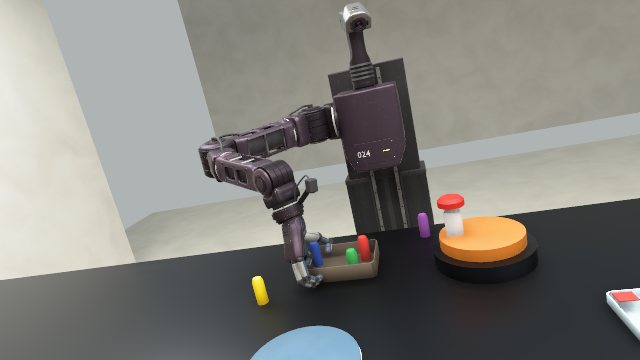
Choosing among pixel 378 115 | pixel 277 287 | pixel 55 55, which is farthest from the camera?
pixel 55 55

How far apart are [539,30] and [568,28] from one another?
13.28 inches

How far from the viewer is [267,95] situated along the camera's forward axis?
19.939 ft

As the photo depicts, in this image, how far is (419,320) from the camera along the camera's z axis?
2.035ft

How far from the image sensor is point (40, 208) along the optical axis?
2735 mm

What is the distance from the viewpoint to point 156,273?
1.045 m

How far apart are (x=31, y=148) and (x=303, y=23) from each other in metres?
3.961

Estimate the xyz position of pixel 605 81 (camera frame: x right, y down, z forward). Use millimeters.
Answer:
(3672, -1267, 5185)

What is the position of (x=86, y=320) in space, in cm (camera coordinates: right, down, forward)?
(-50.4, 30.3, 87.0)

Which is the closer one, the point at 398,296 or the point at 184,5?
the point at 398,296

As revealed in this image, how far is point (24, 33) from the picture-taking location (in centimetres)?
282.9

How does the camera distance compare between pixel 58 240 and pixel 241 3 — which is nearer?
pixel 58 240

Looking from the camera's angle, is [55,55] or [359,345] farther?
[55,55]

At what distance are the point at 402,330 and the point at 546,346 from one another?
0.621 ft

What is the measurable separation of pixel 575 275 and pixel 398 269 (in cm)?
29.3

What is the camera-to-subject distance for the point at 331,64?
577.6cm

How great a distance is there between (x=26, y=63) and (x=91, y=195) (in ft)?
3.386

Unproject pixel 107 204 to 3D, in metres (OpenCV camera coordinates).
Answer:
(-1.750, 0.202, 3.320)

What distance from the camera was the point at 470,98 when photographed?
5.548 m

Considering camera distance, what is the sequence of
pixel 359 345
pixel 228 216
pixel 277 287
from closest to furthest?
pixel 359 345 < pixel 277 287 < pixel 228 216

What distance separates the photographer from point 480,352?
1.732 ft

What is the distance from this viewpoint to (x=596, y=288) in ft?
1.975

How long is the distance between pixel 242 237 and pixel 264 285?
10.433 ft
